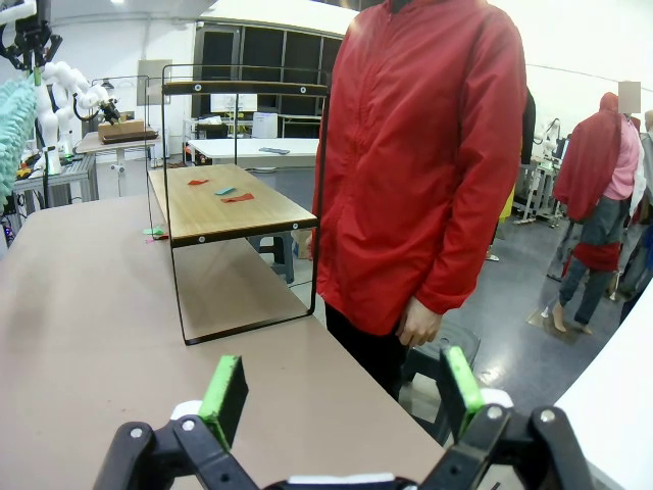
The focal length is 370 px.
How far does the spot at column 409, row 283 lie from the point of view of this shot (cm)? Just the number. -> 60.5
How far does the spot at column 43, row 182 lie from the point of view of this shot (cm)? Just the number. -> 172.1
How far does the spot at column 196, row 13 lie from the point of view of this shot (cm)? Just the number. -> 489.3
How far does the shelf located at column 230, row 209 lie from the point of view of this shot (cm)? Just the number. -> 51.7
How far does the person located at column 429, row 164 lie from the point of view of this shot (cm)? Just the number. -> 53.9
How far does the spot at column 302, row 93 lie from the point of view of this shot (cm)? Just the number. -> 42.5
